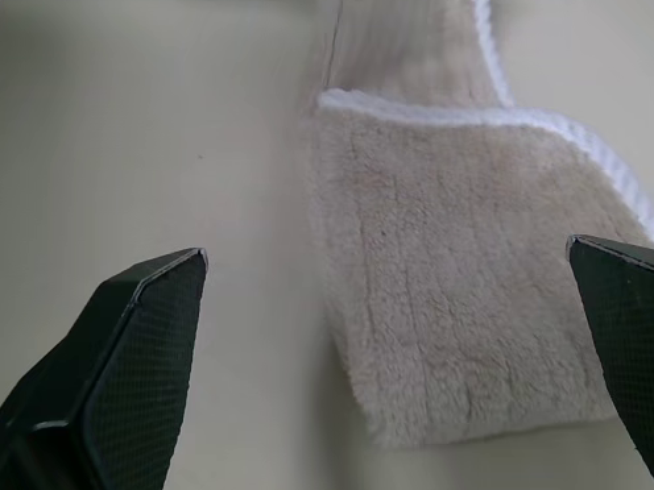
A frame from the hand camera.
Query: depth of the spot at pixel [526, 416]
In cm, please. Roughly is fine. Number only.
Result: 15
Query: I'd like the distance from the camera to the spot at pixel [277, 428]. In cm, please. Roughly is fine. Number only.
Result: 15
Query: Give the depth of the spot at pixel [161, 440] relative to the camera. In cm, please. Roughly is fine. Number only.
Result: 8
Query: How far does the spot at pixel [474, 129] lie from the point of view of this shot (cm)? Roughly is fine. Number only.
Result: 23
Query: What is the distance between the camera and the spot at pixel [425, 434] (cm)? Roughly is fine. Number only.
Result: 15
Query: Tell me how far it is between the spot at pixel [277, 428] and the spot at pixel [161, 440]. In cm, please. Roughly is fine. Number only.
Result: 8
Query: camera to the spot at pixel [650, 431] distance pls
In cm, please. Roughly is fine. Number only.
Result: 8
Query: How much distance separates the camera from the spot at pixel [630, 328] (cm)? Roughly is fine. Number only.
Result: 8
